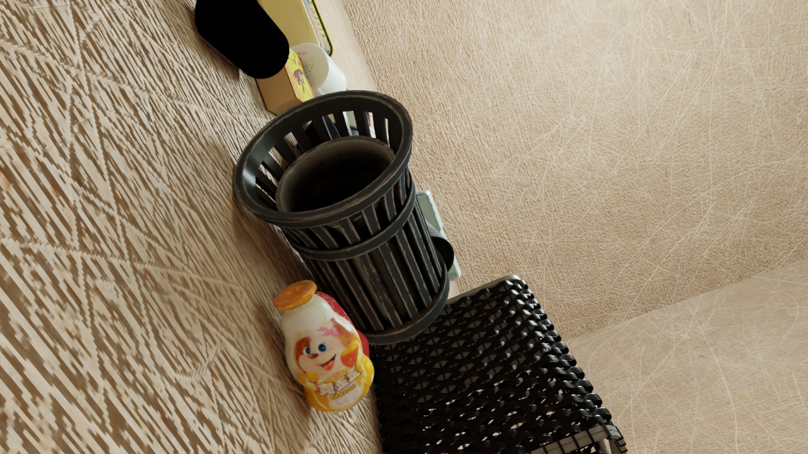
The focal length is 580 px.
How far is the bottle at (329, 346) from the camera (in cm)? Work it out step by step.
Edges: (286, 286), (356, 404)
Actual span ≈ 11.3 cm
Span in the image = √((356 − 286)² + (404 − 286)²) = 137 px
Depth = focal length × actual span / span in the image = 580 × 11.3 / 137 = 47.8 cm
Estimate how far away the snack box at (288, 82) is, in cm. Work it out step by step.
Edges: (290, 51), (313, 97)
Actual span ≈ 6.9 cm
Span in the image = √((313 − 290)² + (97 − 51)²) = 51 px
Depth = focal length × actual span / span in the image = 580 × 6.9 / 51 = 78.5 cm
